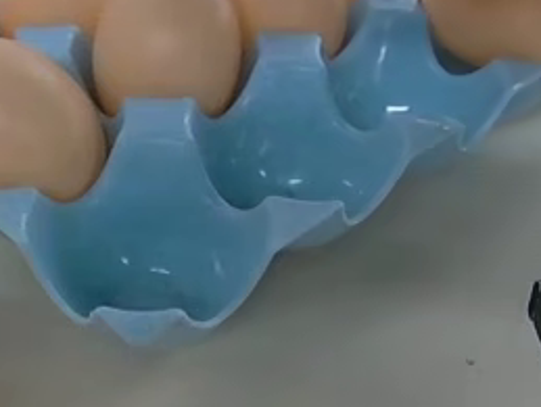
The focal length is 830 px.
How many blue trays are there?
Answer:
One
distance camera the egg carton @ column 220, row 197
Answer:
6.9 inches
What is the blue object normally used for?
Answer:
Holding eggs
What's the length of the vector from the spot at pixel column 143, row 393 to the spot at pixel column 414, row 65?
Answer:
4.5 inches
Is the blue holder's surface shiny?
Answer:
Yes, it has bright glossy reflections.
Along the viewing direction, how far away is the spot at pixel column 333, row 55?
Answer:
8.7 inches
I'm wondering how far the spot at pixel column 214, row 105 is from the egg carton @ column 220, row 197.
Answer:
1.2 inches
